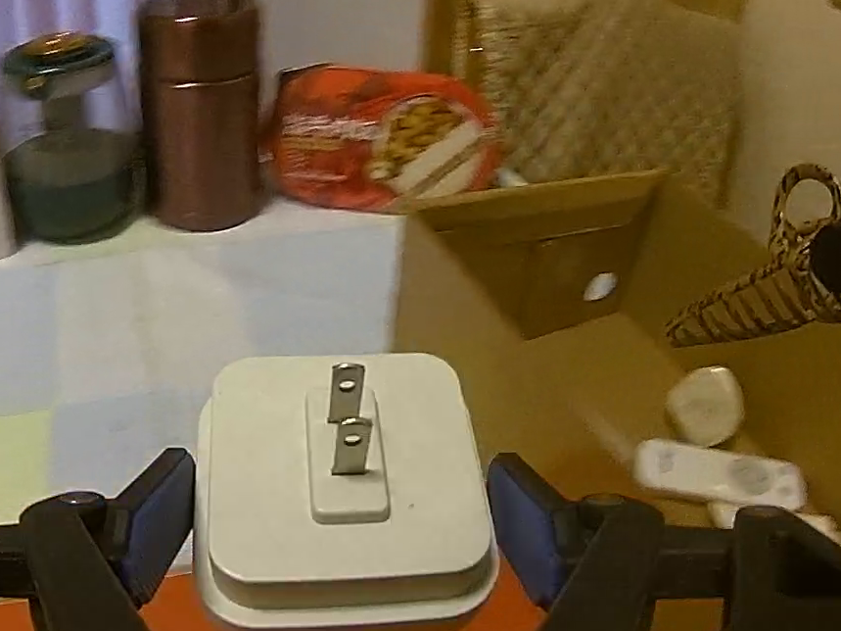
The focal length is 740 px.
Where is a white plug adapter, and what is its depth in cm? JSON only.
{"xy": [342, 528], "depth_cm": 12.7}
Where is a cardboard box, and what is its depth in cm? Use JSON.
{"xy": [570, 254], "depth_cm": 49.3}
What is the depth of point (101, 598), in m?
0.074
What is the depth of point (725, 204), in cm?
96.6
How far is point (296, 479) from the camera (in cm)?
13.5
